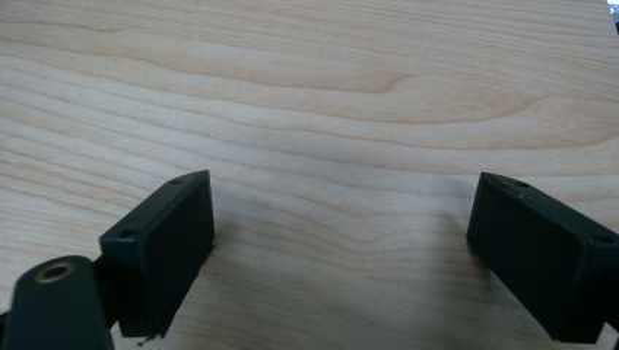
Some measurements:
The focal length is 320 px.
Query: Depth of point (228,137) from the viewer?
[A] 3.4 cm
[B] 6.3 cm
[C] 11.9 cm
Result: C
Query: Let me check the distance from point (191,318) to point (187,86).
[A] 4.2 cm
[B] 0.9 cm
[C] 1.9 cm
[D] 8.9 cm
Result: D
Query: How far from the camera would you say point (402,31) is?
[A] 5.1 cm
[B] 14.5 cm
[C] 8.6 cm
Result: B
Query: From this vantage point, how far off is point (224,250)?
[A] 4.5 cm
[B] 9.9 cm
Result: B
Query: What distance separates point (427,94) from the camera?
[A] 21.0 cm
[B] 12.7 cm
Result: B
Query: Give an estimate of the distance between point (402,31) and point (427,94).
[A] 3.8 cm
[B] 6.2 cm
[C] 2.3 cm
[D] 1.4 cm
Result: A
